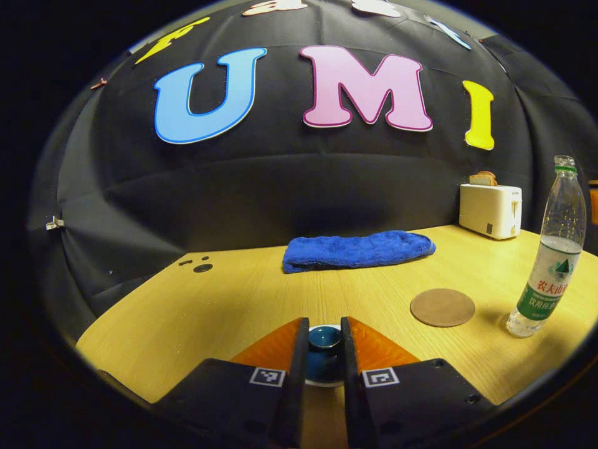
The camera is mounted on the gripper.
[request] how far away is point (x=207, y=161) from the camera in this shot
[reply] The depth is 41.3 cm.
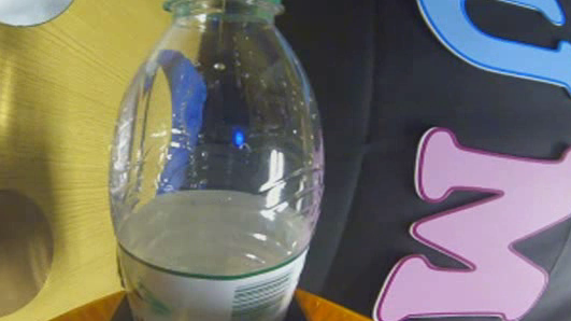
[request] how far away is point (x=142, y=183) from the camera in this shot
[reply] The depth is 8.7 cm.
